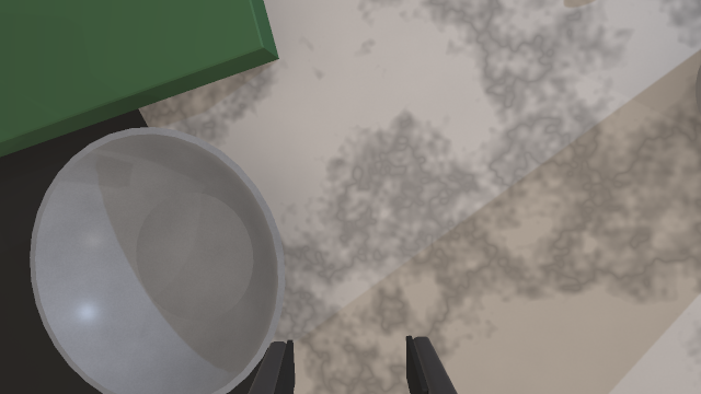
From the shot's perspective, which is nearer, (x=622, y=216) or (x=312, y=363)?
(x=622, y=216)

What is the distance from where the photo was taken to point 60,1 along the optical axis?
218mm

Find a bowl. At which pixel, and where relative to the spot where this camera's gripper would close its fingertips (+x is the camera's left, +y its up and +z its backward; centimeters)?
[157,265], offset (10.3, 1.4, -9.8)

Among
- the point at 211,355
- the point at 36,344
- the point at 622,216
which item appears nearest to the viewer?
the point at 622,216

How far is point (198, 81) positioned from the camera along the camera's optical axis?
0.219m

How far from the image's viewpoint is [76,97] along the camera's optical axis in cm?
21.9

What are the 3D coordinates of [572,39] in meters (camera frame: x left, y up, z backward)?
(-0.097, 0.069, -0.192)

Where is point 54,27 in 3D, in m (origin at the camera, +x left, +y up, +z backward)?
(0.148, 0.085, -0.219)

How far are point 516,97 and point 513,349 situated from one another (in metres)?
0.115

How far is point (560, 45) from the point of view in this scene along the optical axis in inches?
7.59

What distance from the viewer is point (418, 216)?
0.683ft

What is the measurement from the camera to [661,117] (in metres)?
0.186

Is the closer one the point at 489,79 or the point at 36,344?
the point at 489,79

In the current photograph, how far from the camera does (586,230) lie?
0.194 metres

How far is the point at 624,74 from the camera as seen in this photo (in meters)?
0.188

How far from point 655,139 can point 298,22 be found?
170 mm

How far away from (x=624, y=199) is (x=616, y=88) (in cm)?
4.8

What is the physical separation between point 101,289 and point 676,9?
296mm
